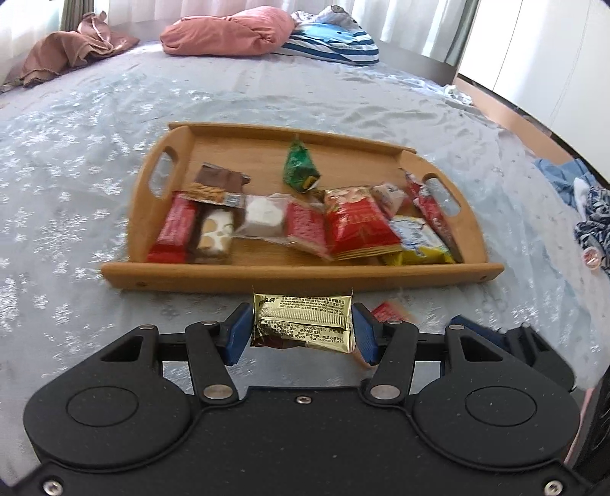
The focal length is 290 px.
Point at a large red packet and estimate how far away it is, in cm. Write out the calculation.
Location: (356, 223)
Edge pixels: (325, 226), (386, 218)
Span in pixels = sqrt((386 - 325)^2 + (226 - 218)^2) = 62 px
Physical span: about 5.3 cm
Distance from the camera = focal length * physical span / span in pixels = 290 * 5.3 / 62 = 24.8 cm
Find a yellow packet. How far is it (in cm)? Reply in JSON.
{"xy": [417, 242], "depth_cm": 24.9}
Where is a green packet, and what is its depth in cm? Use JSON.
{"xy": [300, 165], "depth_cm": 27.8}
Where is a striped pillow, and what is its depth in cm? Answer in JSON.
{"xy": [336, 41], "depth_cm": 102.5}
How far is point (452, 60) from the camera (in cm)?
133.3
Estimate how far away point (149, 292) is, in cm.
18.4
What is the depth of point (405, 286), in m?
0.23
